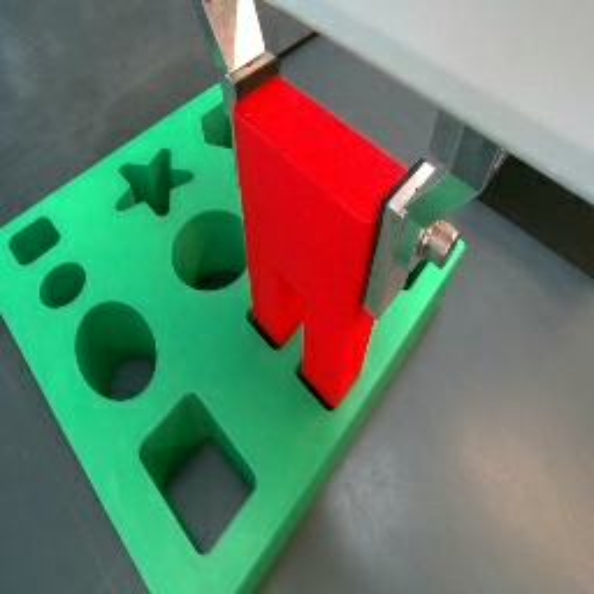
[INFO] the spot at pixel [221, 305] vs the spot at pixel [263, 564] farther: The spot at pixel [221, 305].
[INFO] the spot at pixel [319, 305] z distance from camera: 0.15 m.
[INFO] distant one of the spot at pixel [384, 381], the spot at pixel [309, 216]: The spot at pixel [384, 381].
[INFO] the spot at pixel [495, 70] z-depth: 0.06 m.
